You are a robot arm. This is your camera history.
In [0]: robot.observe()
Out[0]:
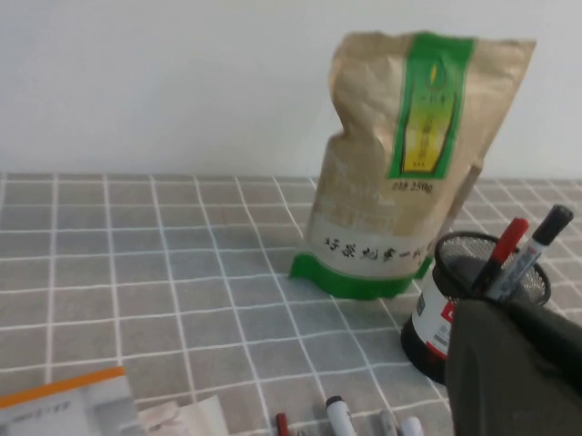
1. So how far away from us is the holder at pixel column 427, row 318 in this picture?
approx. 43.9 centimeters
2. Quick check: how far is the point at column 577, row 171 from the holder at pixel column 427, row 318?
approx. 51.9 centimeters
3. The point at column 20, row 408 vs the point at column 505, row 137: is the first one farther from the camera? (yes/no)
no
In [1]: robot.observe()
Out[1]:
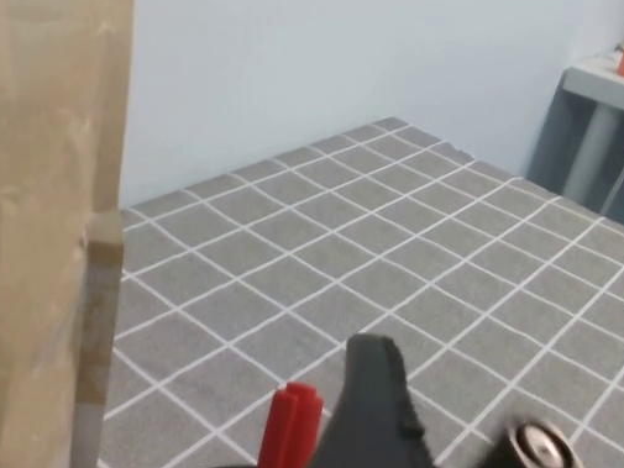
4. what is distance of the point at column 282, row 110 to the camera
approx. 57.2 centimeters
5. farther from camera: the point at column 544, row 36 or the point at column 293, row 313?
the point at column 544, row 36
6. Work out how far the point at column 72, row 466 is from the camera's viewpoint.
approx. 21.9 centimeters
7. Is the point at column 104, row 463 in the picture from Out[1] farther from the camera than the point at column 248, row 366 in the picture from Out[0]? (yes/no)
no
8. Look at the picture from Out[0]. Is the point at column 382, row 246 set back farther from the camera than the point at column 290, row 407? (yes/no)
yes
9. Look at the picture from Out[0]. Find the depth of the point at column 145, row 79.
approx. 55.4 centimeters
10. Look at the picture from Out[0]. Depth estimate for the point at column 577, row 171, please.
approx. 81.9 centimeters
